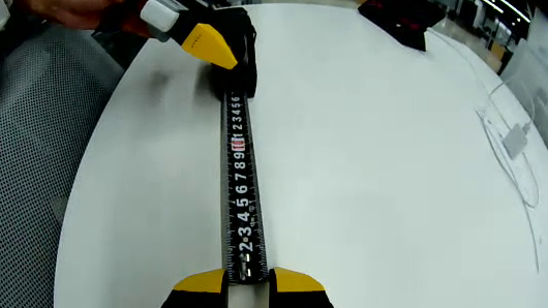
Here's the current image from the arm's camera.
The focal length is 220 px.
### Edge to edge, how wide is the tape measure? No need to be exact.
0.02m.

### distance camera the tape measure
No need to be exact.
0.11m.

